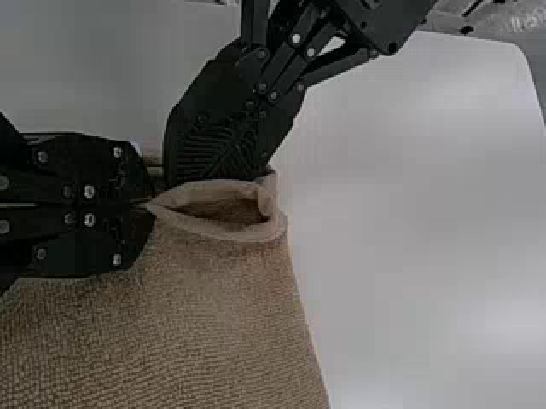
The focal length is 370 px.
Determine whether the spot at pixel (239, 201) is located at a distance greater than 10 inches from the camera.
No.
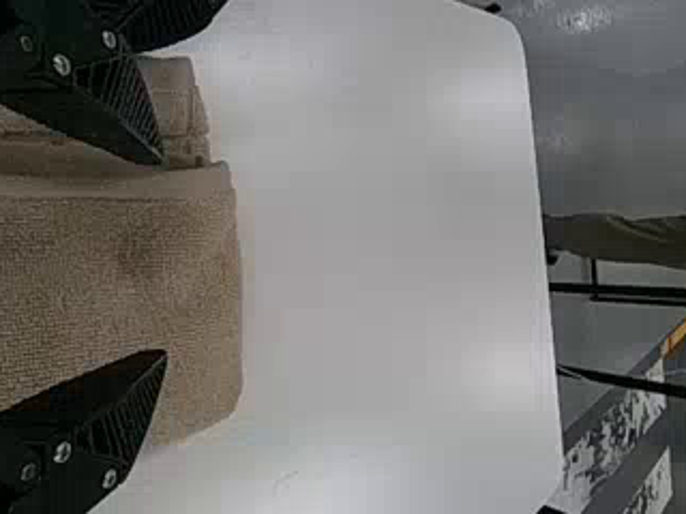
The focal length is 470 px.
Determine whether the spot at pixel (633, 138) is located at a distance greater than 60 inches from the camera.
Yes.
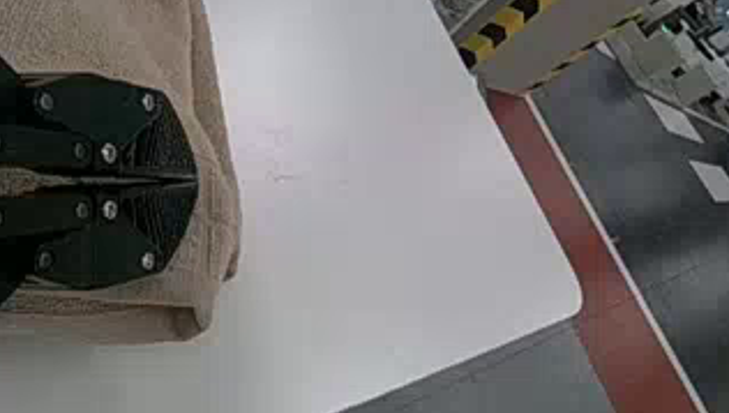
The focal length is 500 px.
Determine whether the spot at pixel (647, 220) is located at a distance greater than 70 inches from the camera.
Yes.
